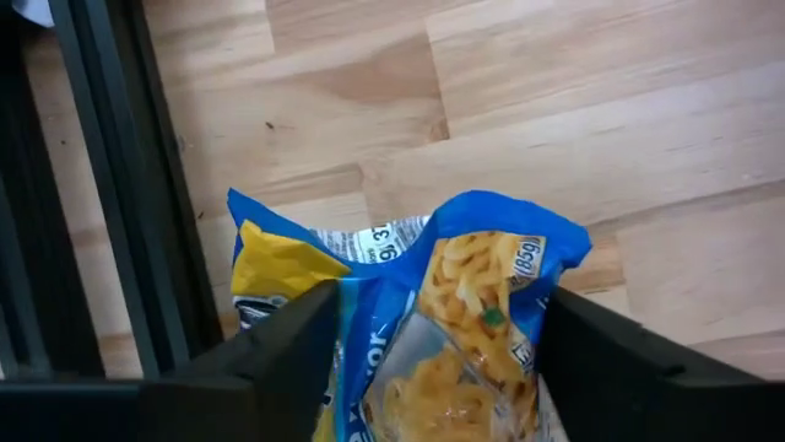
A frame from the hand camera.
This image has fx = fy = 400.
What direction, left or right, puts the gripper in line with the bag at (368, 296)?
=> left
